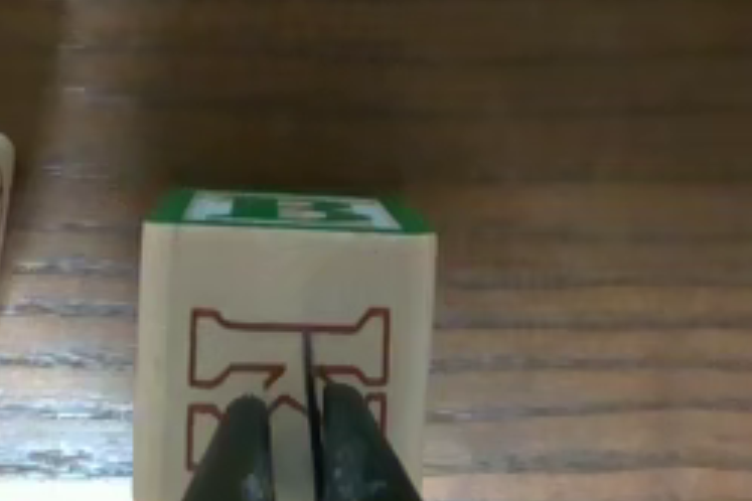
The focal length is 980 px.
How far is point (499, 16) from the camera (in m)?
0.127
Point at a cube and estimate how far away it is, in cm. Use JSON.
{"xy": [273, 270], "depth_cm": 9.8}
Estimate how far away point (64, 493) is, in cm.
12.9
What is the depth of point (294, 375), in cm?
9.8
